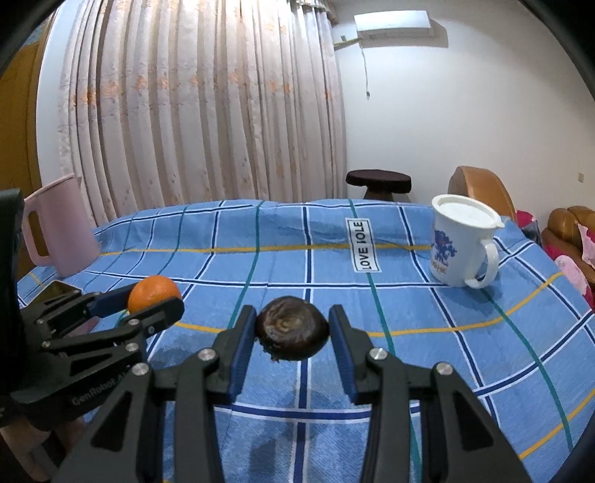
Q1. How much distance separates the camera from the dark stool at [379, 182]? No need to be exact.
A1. 177 cm

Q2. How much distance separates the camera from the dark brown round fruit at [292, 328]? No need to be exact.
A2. 11 cm

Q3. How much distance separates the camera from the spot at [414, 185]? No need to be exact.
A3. 210 cm

